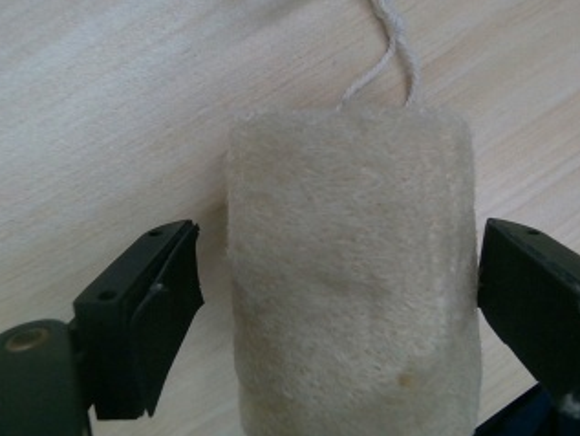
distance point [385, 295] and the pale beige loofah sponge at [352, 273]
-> 0.3 inches.
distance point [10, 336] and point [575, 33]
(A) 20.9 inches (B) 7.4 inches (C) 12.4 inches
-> B
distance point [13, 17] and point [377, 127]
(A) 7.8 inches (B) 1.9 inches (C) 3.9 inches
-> C
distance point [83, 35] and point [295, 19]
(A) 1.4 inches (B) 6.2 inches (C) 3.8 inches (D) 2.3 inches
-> D
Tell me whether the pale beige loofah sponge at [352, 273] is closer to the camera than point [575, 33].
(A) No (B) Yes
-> B
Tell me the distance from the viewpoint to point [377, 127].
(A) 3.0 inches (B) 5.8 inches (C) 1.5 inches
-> A
